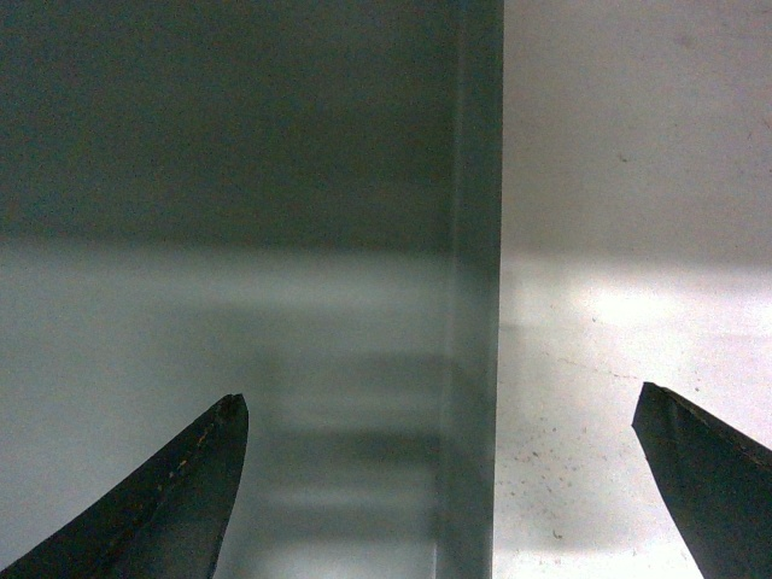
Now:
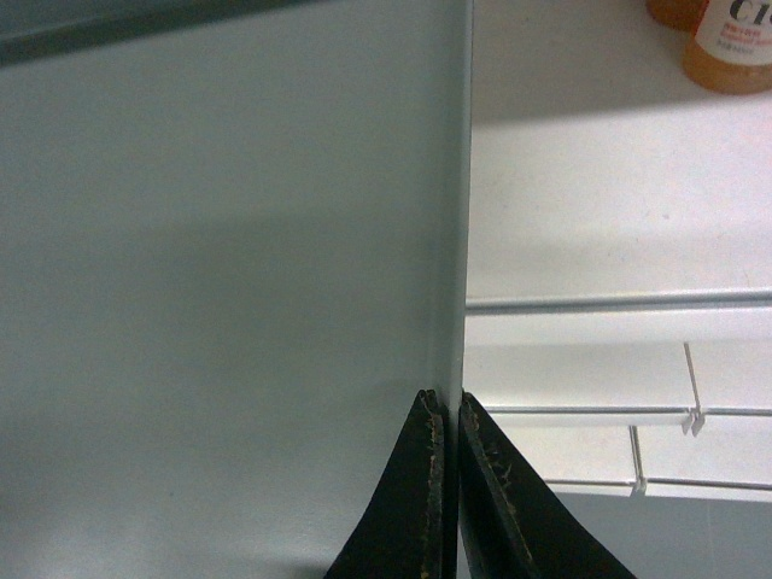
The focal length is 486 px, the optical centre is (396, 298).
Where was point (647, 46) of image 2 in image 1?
out of view
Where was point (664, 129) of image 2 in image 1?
out of view
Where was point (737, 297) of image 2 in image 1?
out of view
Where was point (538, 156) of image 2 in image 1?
[623, 354]
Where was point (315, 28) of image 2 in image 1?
out of view
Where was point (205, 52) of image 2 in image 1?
out of view
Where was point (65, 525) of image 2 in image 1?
out of view
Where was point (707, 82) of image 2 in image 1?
out of view
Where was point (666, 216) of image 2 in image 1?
out of view
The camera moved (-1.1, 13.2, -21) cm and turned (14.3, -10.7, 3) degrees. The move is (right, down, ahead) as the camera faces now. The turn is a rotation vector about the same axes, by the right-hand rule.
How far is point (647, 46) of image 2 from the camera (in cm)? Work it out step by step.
In image 1: out of view, so can't triangulate
Depth by eye ~ 33.7 cm
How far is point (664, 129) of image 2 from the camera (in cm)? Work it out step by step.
In image 1: out of view, so can't triangulate
Depth by eye ~ 30.4 cm
